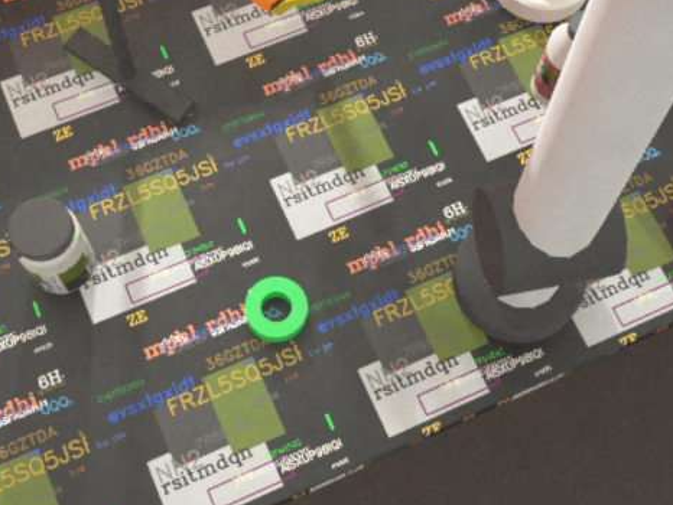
Range to the jar seen at (51, 246)? Use a full sentence.
In camera coordinates, the jar seen at (51, 246) has a depth of 39.6 inches.
depth of the spot at (491, 396)
Use a full sentence.
From the viewpoint of this photo, the spot at (491, 396) is 43.0 inches away.
How far is the spot at (366, 42) away from the jar seen at (51, 246)? Use a full sentence.
The estimated distance from the jar seen at (51, 246) to the spot at (366, 42) is 16.9 inches.
Judging from the image, how far is the spot at (178, 440) from the spot at (302, 322)? Use a full sentence.
Measured point to point, the spot at (178, 440) and the spot at (302, 322) are 6.6 inches apart.
How far is the spot at (178, 440) from me, looking through this camera? Use a full sentence.
The estimated depth of the spot at (178, 440) from the camera is 42.0 inches.
Depth reading at the spot at (272, 292)? Use a full sentence.
The range from the camera to the spot at (272, 292) is 43.3 inches.
